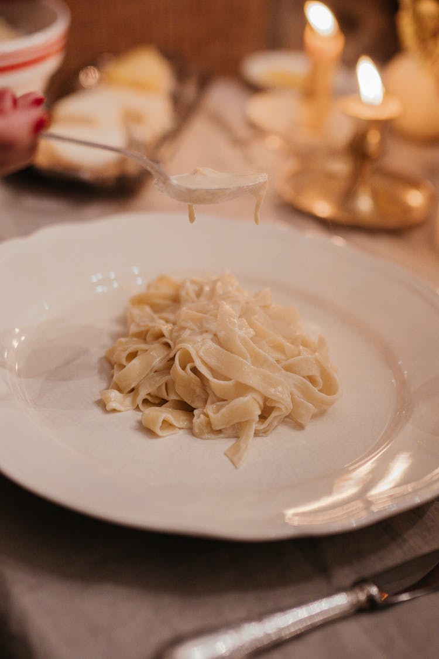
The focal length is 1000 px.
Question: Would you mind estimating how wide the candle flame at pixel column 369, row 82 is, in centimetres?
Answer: 1.9

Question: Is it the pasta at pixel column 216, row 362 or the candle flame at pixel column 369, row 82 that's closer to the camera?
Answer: pasta

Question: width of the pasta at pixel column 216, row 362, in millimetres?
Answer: 143

